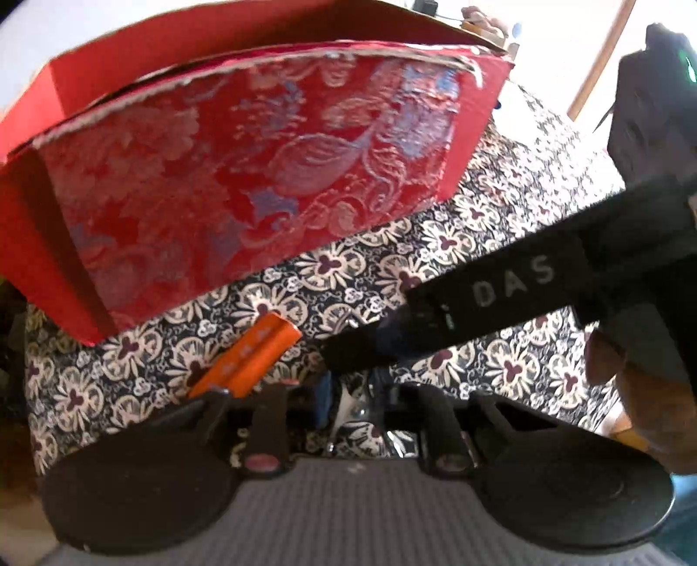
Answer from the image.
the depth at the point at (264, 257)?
The distance from the camera to the point at (264, 257) comes out to 18.0 cm.
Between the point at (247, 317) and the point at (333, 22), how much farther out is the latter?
From the camera, the point at (333, 22) is more distant than the point at (247, 317) by 5.5 cm.
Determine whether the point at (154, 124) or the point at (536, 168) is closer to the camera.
Between the point at (154, 124) and the point at (536, 168), the one that comes first in depth is the point at (154, 124).
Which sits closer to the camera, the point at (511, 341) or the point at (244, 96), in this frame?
Checking the point at (511, 341) against the point at (244, 96), the one with less depth is the point at (244, 96).
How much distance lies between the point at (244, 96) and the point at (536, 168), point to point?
The point at (244, 96) and the point at (536, 168) sit about 33.3 cm from each other.
